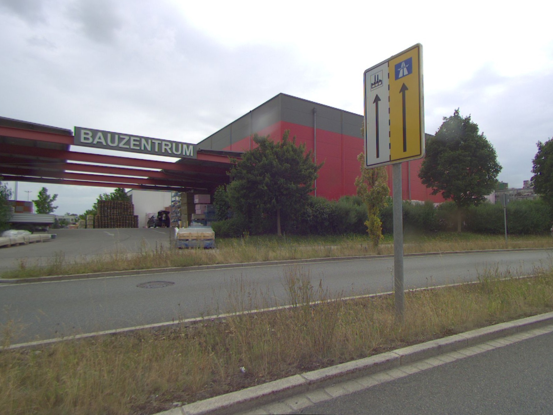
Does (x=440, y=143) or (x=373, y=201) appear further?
(x=440, y=143)

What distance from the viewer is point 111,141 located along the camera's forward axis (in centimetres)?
2221

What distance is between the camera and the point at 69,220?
63.2m

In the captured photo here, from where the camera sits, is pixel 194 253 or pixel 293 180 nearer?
pixel 194 253

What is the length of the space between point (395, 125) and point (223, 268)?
19.5 ft

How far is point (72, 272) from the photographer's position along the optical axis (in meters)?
8.12

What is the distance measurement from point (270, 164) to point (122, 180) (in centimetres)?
2390

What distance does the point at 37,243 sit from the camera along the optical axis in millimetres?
16683

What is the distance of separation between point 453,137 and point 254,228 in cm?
1555

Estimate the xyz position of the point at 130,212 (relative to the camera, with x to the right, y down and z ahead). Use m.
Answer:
(-23.03, 0.79, 55.35)

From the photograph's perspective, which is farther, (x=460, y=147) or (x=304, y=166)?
(x=460, y=147)

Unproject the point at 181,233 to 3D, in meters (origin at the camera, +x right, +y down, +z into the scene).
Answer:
(-4.45, 1.18, 16.36)

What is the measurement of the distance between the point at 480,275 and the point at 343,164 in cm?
2658

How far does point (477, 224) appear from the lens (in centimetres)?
2668

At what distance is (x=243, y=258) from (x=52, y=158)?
2577 cm

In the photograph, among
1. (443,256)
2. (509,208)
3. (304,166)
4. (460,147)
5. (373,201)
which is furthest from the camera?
(509,208)

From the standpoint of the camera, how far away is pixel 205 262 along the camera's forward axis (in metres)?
9.80

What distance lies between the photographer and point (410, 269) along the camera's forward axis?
30.7ft

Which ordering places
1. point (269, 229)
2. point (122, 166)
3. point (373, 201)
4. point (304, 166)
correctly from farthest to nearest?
point (122, 166) > point (269, 229) > point (304, 166) > point (373, 201)

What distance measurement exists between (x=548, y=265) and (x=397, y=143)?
6.55 meters

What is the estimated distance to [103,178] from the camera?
3598cm

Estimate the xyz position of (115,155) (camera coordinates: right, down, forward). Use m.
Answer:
(-12.34, -3.87, 27.05)

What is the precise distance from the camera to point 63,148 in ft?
82.8
